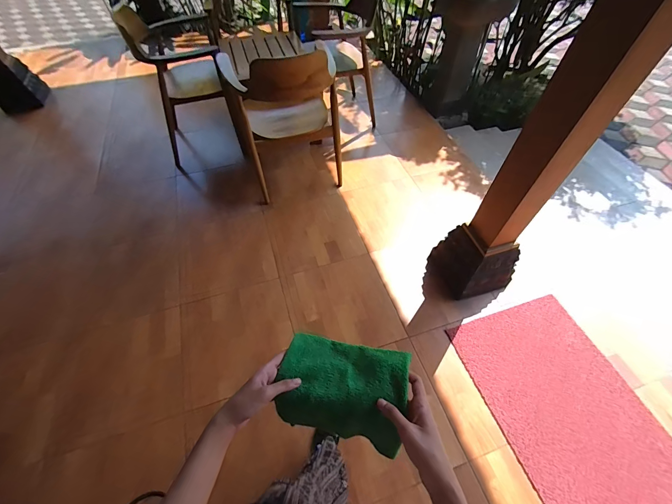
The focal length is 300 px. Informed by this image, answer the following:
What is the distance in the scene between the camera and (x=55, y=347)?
48.67 inches

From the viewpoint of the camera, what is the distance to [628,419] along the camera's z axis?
1.170m

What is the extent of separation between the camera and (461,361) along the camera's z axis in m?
1.302

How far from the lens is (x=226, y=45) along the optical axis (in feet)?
6.818

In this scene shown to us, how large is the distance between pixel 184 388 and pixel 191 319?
297 millimetres

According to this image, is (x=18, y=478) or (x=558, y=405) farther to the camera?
(x=558, y=405)

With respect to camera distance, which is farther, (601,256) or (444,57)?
(444,57)

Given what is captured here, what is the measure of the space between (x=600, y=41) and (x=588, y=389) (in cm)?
123.7

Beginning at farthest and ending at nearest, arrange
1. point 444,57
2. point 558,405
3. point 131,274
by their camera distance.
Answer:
point 444,57 > point 131,274 > point 558,405

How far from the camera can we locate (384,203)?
1.892 m

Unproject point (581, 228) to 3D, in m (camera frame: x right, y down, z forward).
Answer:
(1.504, -0.146, 1.861)

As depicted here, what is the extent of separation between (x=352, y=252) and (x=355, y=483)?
3.294ft

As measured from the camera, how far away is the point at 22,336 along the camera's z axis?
1.231 m

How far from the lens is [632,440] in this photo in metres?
1.139

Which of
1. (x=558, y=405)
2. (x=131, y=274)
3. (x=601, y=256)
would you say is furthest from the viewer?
(x=601, y=256)

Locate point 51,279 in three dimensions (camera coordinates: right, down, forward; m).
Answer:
(-1.343, 0.131, 1.426)

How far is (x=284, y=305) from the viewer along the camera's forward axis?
146.9 cm

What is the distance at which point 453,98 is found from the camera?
7.438 feet

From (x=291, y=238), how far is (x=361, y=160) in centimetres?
79.0

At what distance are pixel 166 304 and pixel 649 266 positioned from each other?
2557 millimetres

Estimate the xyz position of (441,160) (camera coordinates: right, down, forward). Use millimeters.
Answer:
(709, -618, 2037)

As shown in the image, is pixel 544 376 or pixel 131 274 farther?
pixel 131 274

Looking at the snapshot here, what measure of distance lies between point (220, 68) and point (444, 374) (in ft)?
6.068
